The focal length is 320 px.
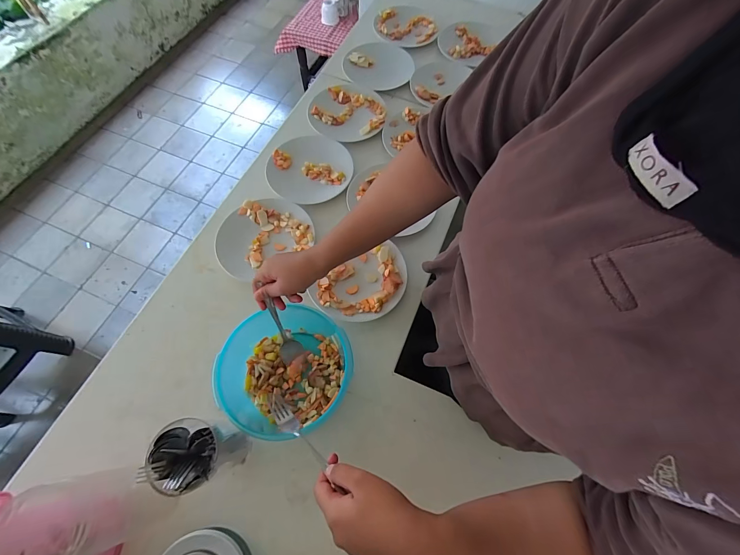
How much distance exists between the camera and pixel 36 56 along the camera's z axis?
144.1 cm

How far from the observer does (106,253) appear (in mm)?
1473

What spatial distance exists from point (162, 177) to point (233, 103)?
0.660 metres

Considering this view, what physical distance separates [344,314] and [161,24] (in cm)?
238.0

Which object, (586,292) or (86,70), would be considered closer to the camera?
(586,292)

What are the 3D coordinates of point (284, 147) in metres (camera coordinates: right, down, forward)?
(-0.205, -0.313, 0.778)

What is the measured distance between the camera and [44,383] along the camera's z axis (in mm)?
1269

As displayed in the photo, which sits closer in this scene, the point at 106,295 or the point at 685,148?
the point at 685,148

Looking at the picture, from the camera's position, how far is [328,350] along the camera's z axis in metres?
0.590

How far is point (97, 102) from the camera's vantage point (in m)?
1.748

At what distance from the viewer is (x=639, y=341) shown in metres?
0.176

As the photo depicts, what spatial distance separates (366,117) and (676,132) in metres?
0.781

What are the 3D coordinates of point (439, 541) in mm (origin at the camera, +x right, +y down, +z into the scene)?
(62, 238, 292)

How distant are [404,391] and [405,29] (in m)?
1.078

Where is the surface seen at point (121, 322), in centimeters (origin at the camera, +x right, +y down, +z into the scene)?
(-103.9, 18.9, 135.1)

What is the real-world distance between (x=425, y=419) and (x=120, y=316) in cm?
140.5

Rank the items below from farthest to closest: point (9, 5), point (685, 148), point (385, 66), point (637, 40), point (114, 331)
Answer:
point (9, 5) > point (114, 331) > point (385, 66) > point (637, 40) > point (685, 148)

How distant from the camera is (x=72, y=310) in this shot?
1.363 meters

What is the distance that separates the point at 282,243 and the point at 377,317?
262 millimetres

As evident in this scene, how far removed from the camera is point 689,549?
16.2 cm

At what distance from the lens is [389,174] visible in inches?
15.65

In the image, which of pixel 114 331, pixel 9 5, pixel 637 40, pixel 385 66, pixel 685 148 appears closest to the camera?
pixel 685 148
